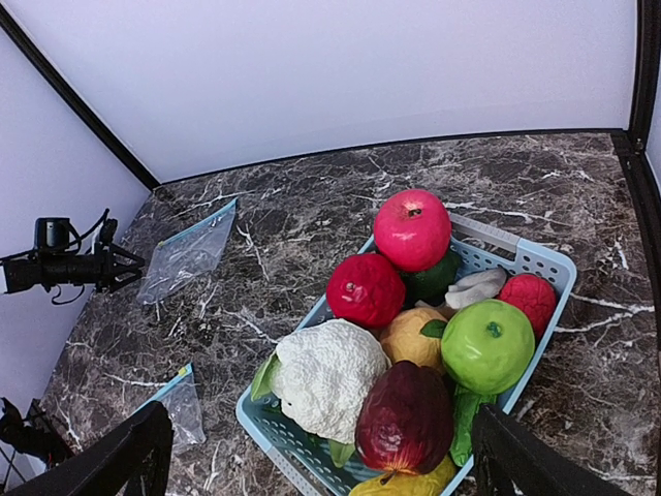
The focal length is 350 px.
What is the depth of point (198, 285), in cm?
59.9
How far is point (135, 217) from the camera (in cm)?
91.3
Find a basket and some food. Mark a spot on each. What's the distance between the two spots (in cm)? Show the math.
Basket: at (279, 436), depth ≈ 31.6 cm
Food: at (411, 222), depth ≈ 30.8 cm
Gap across the image ≈ 24.2 cm
Depth gap = 31.6 - 30.8 = 0.8 cm
Distance = √(gap across the image² + depth gap²) = √(24.2² + 0.8²) = 24.2 cm
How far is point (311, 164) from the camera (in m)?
0.662
